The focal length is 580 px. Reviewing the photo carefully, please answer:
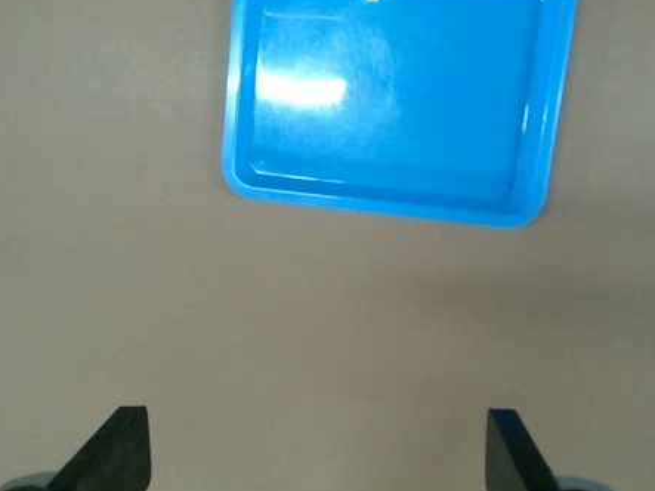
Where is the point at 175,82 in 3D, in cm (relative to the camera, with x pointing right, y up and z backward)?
(-16.2, 17.5, -61.2)

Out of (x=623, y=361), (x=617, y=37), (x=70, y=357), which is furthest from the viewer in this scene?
(x=70, y=357)

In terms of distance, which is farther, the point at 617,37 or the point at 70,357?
the point at 70,357

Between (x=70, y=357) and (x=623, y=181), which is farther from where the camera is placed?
(x=70, y=357)

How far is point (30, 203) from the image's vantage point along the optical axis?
25.82 inches

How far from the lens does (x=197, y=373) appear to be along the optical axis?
0.68 m

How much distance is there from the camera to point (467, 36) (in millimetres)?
573

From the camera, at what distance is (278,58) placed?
0.60 metres

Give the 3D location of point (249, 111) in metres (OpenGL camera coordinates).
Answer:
(-0.082, 0.142, -0.606)

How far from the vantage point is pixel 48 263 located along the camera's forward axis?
2.193 ft

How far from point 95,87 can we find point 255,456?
0.46 metres

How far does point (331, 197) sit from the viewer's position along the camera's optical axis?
23.50 inches

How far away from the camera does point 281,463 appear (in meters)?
0.69

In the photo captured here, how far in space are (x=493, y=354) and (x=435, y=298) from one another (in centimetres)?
9.2

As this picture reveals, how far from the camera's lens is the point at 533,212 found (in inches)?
22.53

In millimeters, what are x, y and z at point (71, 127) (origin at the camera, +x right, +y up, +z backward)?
(-279, 129, -633)

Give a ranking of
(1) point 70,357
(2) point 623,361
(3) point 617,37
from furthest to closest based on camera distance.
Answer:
(1) point 70,357 → (2) point 623,361 → (3) point 617,37

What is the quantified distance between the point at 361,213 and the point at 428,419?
0.822 ft

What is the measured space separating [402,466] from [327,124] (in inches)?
15.88

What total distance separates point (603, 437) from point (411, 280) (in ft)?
0.94

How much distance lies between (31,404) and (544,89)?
2.246 ft

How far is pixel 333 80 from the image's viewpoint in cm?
59.6

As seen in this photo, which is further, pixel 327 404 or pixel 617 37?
pixel 327 404
